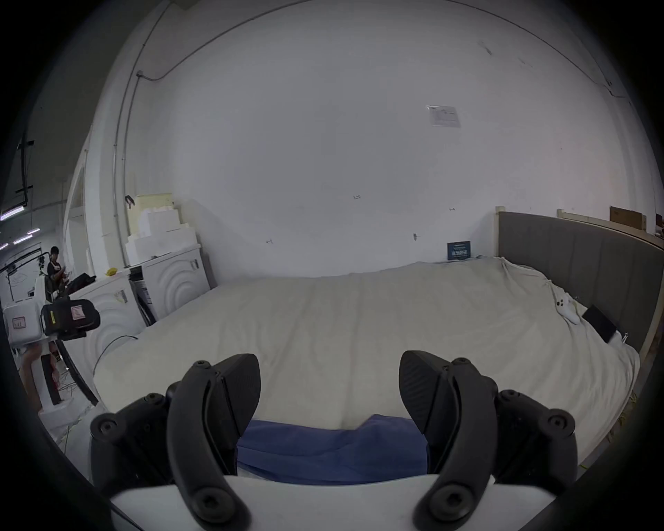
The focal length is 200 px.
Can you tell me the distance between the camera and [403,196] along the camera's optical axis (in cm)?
112.3

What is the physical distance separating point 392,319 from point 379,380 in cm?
26.6

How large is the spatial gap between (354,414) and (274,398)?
7.43 inches

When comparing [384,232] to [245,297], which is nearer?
[245,297]

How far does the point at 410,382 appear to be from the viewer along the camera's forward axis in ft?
0.311

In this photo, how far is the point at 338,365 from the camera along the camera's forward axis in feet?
1.547

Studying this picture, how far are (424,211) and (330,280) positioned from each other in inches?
28.68

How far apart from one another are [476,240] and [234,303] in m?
1.543

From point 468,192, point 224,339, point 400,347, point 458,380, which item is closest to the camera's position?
point 458,380

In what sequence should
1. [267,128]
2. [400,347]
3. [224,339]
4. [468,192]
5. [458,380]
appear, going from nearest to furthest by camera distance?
[458,380]
[400,347]
[224,339]
[468,192]
[267,128]

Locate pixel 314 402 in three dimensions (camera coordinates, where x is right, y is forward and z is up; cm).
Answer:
(-4.0, 36.6, -30.1)

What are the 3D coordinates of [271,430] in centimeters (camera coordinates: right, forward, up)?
(-12.2, 29.2, -33.0)

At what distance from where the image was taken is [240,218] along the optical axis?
1333 mm

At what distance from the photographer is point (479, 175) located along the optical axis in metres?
0.976

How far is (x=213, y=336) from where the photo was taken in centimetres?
65.2

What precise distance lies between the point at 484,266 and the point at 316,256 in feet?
3.405

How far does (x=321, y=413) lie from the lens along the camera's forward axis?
0.337 m

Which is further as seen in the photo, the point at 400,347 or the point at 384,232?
the point at 384,232

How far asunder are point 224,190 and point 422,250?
148.4 cm

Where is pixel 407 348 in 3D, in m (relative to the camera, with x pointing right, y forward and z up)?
(0.207, 0.486, -0.227)

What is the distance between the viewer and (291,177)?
1.194 m

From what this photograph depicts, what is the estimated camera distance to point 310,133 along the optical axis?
3.580 feet
